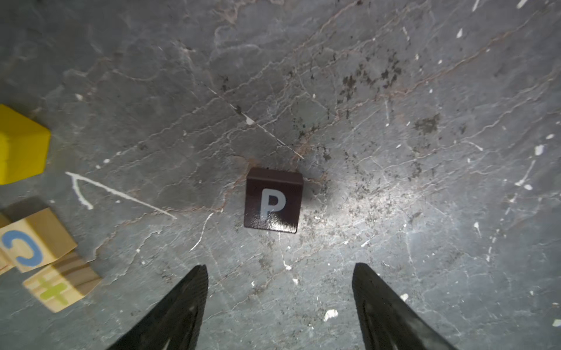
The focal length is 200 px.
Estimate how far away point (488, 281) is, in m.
0.131
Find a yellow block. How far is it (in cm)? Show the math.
Pixel: (63, 282)
Opposite edges: (50, 264), (75, 301)
Span in pixels = √((75 − 50)² + (301 − 264)²) = 45 px
Real span ≈ 2.8 cm
Depth = focal length × real span / span in pixels = 200 × 2.8 / 45 = 12.4 cm
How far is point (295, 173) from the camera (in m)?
0.113
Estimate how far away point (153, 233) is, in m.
0.130
